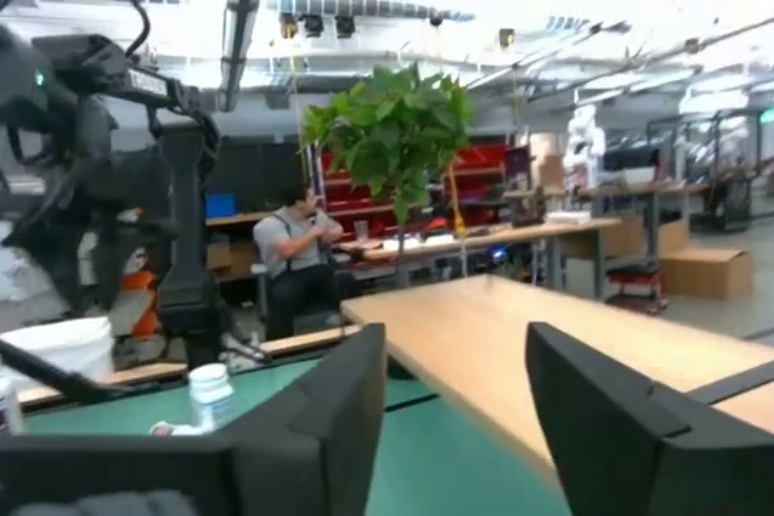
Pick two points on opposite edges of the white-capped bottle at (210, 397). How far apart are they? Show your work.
Physical span ≈ 4.5 cm
Opposite edges: (190, 400), (233, 394)
Apparent span = √((233 - 190)² + (400 - 394)²) = 43 px
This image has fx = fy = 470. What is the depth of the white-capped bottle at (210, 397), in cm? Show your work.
Distance = focal length × physical span / apparent span = 470 × 4.5 / 43 = 49.2 cm
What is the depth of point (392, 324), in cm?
42.4
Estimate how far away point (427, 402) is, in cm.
57.8
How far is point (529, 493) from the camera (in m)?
0.40
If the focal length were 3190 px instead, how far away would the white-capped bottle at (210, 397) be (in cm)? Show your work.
Distance = focal length × physical span / apparent span = 3190 × 4.5 / 43 = 333.8 cm
